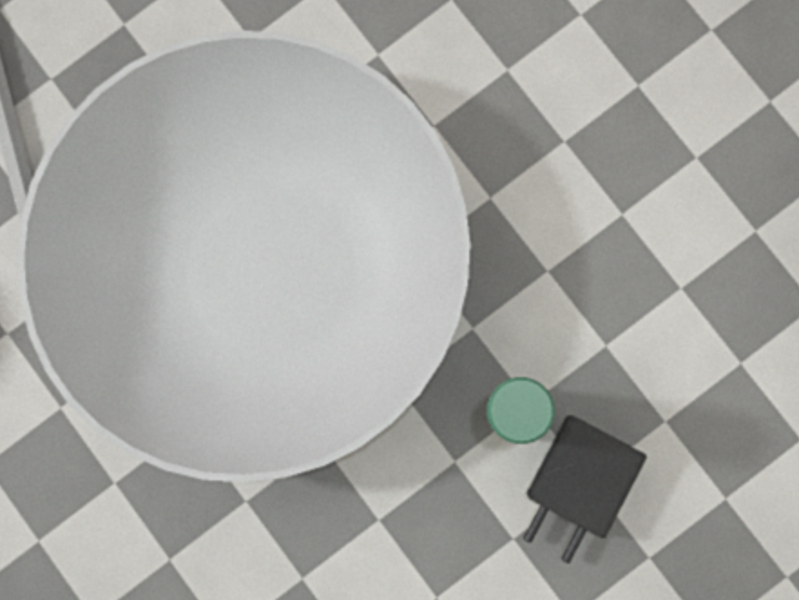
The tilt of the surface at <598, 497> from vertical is 90°.
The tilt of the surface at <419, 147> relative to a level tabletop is 59°.
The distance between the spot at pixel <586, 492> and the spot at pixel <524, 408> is 7.7 centimeters.
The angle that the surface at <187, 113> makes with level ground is 45°.
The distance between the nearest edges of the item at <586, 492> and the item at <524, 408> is 1.1 centimeters.
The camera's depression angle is 79°.
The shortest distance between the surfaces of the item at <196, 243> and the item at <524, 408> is 2.4 centimeters.
